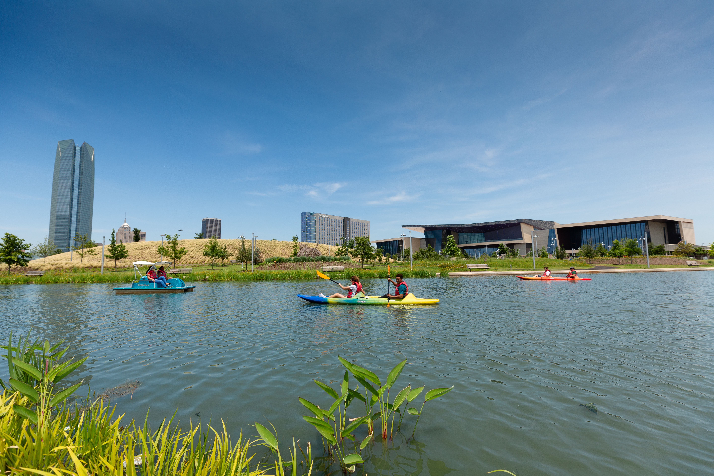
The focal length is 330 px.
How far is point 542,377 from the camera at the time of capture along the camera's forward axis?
652cm

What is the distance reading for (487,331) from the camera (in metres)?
10.5

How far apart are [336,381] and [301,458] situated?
236cm

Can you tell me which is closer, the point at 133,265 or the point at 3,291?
the point at 3,291

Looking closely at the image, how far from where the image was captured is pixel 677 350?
26.6 ft

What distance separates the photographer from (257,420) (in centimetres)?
491

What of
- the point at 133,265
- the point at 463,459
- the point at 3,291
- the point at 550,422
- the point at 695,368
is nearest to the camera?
the point at 463,459

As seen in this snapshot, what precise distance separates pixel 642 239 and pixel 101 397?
86.7 metres

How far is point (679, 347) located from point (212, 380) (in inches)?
436

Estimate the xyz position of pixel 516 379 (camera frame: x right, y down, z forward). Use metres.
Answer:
(3.07, 2.73, 6.43)

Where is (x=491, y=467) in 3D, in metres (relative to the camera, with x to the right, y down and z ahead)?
(1.55, 2.65, 3.87)

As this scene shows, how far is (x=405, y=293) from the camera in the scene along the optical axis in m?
17.2

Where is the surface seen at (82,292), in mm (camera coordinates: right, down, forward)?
(-18948, 3781, 23047)

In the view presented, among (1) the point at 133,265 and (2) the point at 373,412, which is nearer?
(2) the point at 373,412

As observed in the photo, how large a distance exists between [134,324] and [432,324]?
10945mm

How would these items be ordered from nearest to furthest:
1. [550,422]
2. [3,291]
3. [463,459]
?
[463,459] < [550,422] < [3,291]

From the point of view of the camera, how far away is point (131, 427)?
15.4 ft

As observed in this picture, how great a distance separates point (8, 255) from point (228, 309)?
42.1 meters

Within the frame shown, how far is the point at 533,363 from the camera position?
24.2 feet

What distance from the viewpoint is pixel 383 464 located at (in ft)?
12.9

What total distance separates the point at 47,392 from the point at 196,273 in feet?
114

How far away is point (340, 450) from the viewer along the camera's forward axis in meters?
4.11
